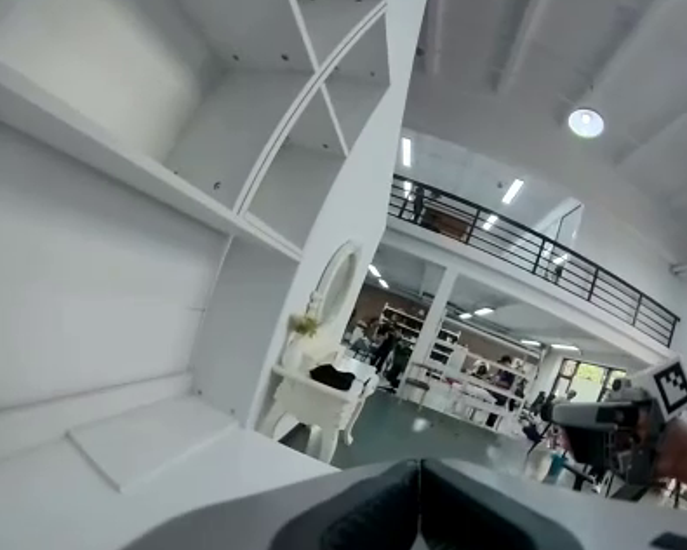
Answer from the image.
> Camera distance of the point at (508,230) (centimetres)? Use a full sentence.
From the lens, the point at (508,230) is about 411.5 centimetres away.
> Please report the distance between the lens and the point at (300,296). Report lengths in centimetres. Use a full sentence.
The z-distance from the camera to the point at (300,296) is 138.8 centimetres.
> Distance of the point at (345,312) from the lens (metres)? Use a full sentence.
Looking through the camera, the point at (345,312) is about 2.181 metres away.
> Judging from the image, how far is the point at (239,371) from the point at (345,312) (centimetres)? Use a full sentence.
The Euclidean distance from the point at (239,371) to the point at (345,312) measures 149.9 centimetres.
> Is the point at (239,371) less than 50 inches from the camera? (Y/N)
Y
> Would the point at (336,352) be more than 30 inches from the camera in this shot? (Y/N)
Y
